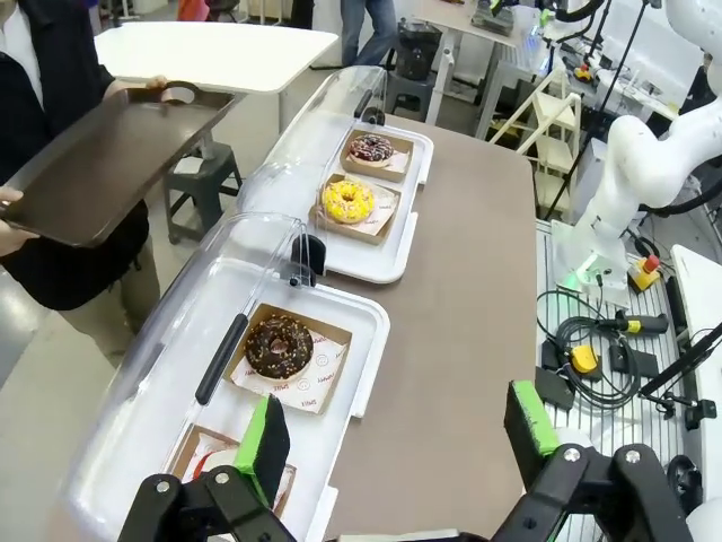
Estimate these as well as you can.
Q1. How far should the jaws open to grab the donut at (279, 344)?
A1. 9 cm

Q2. Of the donut at (279, 344) and the cardboard box at (402, 146), which sits deeper in the scene?
A2. The cardboard box

